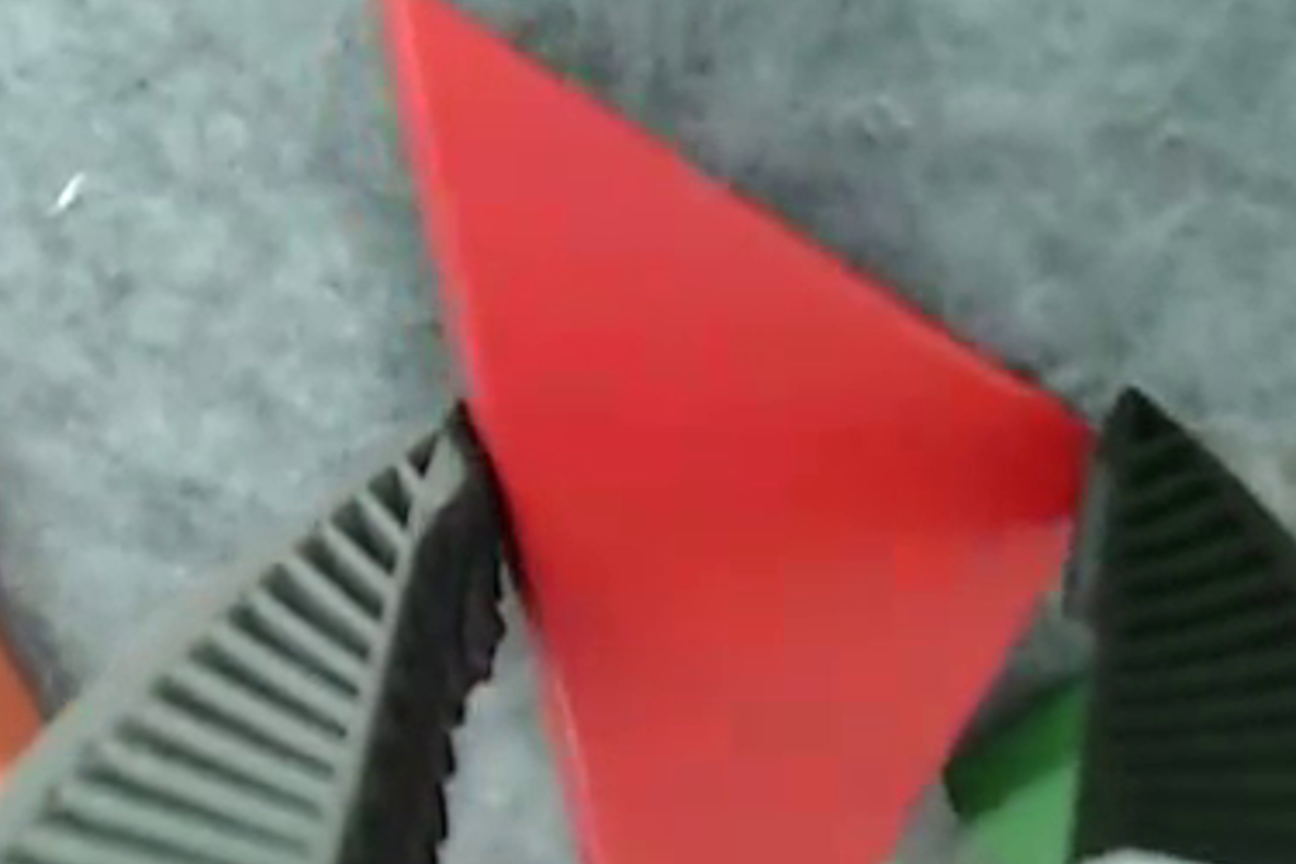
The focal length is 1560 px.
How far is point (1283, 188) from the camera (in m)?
0.120
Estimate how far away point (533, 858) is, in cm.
13.7
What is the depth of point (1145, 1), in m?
0.114
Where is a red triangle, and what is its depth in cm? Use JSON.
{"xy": [793, 516], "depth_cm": 11.6}
